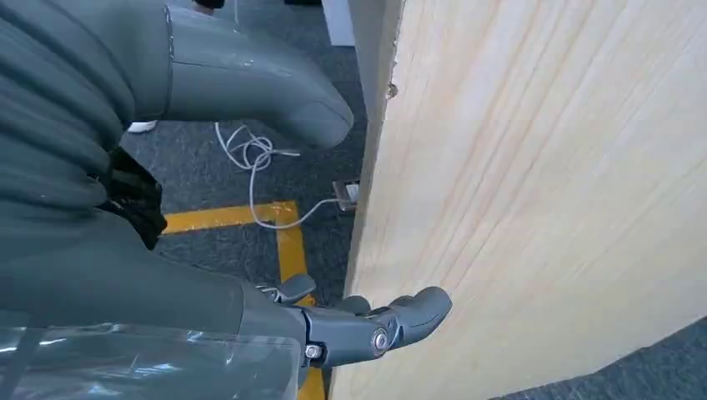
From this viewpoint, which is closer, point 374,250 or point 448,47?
point 448,47

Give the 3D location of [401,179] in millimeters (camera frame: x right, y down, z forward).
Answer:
(23, -11, 172)

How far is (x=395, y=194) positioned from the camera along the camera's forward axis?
0.589 feet

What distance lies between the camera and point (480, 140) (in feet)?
0.538

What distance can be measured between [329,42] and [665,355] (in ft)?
4.995

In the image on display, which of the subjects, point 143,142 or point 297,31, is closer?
point 143,142

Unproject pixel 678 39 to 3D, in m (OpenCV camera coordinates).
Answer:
(0.132, -0.067, 0.146)

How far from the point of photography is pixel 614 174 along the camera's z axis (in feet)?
0.684

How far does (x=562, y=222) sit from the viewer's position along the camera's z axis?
237 millimetres

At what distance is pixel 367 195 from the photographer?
0.584ft

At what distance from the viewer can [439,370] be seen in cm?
45.5

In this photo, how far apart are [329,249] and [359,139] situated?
44.2 centimetres

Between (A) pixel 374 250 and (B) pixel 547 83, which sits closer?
(B) pixel 547 83

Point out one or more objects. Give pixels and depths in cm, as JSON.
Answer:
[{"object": "wooden table panel", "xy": [542, 167], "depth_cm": 18.8}]

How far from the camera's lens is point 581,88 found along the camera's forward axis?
15.4 cm

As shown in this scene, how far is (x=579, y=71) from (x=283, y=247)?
2.623 feet

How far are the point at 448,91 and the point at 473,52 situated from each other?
0.017 meters

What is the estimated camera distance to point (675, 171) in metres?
0.221
